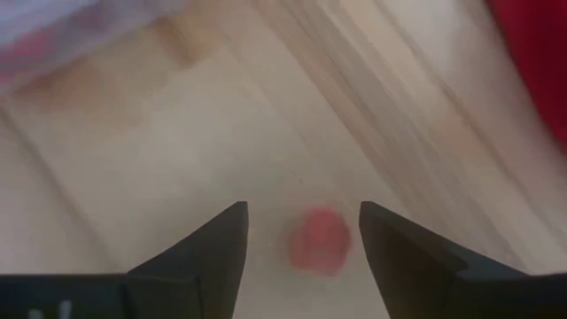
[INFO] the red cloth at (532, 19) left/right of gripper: right
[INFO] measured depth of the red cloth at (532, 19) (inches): 4.9
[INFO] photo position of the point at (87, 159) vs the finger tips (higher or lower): higher
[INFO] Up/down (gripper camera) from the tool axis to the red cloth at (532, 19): up
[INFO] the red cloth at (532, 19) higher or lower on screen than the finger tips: higher
